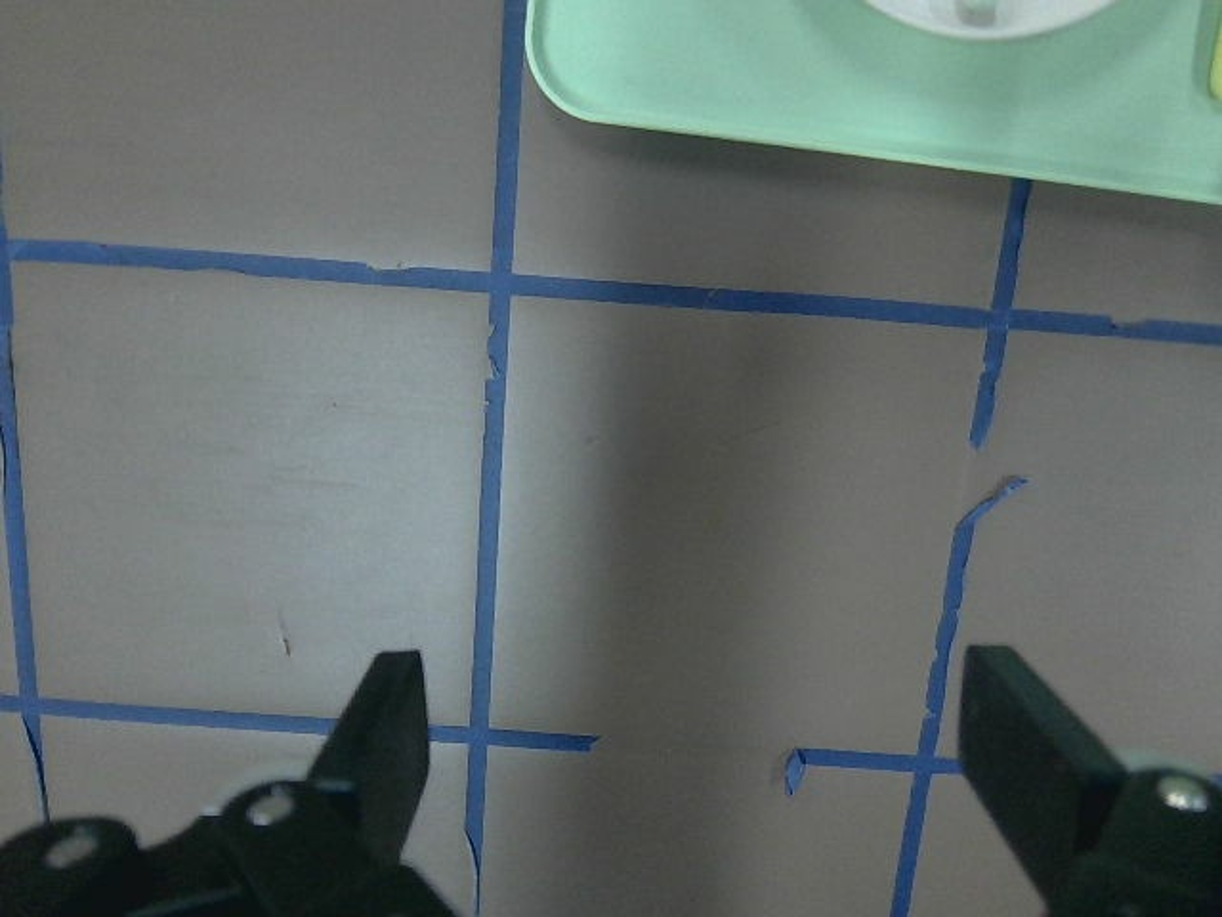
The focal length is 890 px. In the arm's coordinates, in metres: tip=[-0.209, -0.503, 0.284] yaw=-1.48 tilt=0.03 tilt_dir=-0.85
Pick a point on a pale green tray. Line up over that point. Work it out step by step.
Pale green tray: at (1100, 104)
Spot straight below the gripper: (650, 425)
Offset right in the image: about 0.203 m
Offset up in the image: about 0.144 m
Image right, in the arm's axes = (cos(yaw), sin(yaw)) = (cos(-1.48), sin(-1.48)) = (0.091, -0.996)
Image up, in the arm's axes = (-sin(yaw), cos(yaw)) = (0.996, 0.091)
Move = offset right * image right + offset up * image up = 0.203 * (0.091, -0.996) + 0.144 * (0.996, 0.091) = (0.162, -0.189) m
Target = tip + move = (-0.209, -0.503) + (0.162, -0.189) = (-0.047, -0.692) m
Distance to move = sqrt(0.162^2 + (-0.189)^2) = 0.249 m
Lined up to begin with (within 0.02 m)? 0.249 >= 0.02, so no
